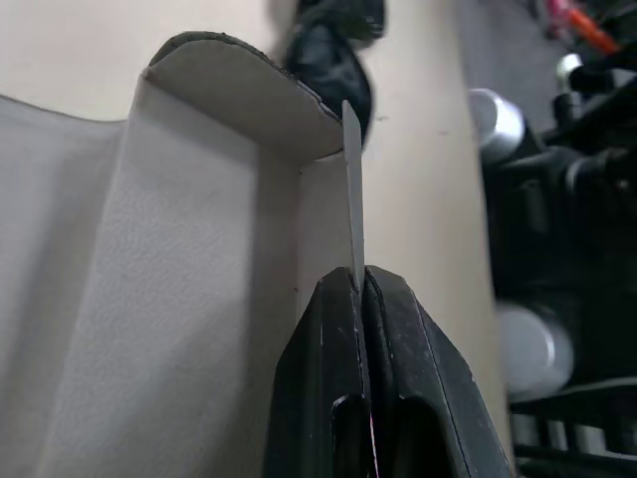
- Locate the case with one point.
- <179, 300>
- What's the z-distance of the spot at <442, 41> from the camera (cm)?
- ~22.9 centimetres
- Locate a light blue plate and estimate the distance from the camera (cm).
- This photo doesn't show any light blue plate.
